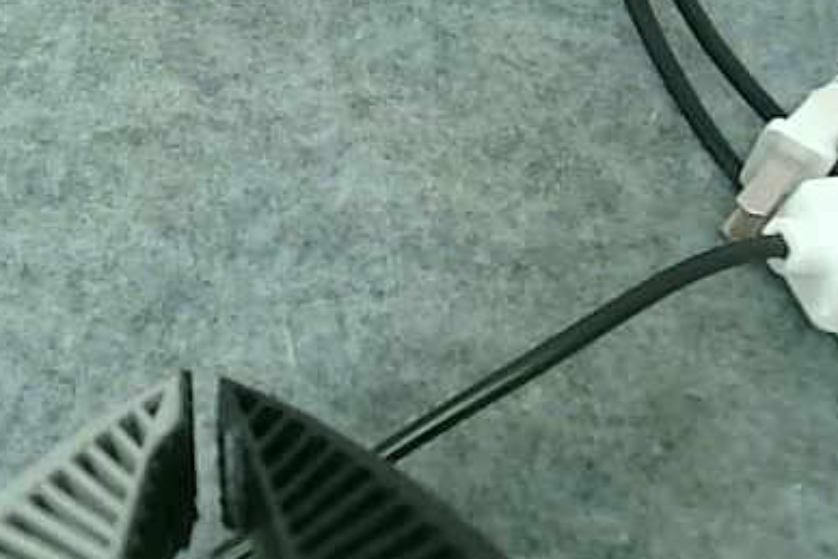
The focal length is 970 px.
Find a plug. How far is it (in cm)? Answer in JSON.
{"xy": [798, 147], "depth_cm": 19.5}
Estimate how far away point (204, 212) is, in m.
0.211
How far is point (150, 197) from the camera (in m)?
0.212
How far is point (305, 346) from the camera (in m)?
0.199
